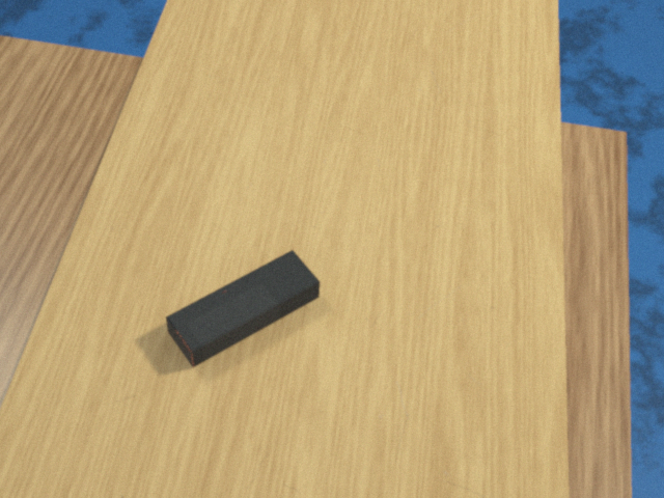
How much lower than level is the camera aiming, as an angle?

52 degrees

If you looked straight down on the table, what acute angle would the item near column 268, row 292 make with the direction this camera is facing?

50 degrees

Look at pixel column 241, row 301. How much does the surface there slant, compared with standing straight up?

90 degrees

